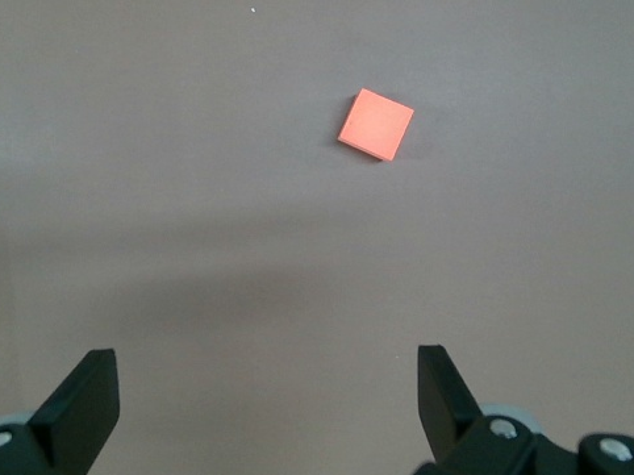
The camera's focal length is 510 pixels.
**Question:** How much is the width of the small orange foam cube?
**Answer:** Roughly 62 mm.

